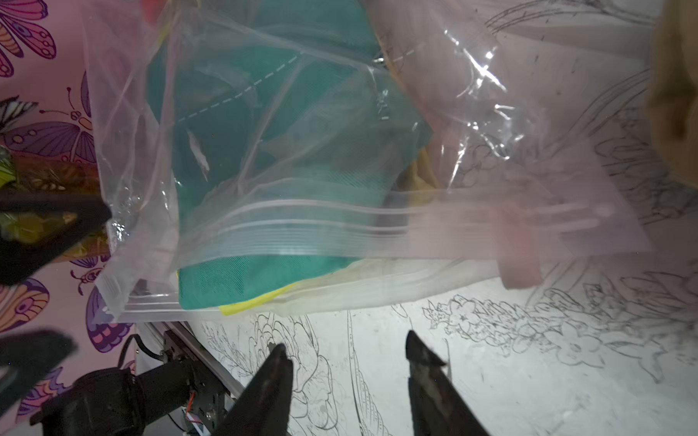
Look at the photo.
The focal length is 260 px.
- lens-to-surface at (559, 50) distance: 13 centimeters
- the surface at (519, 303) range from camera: 14 centimeters
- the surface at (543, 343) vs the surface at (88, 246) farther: the surface at (88, 246)
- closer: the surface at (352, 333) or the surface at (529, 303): the surface at (529, 303)
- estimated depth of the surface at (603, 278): 12 centimeters
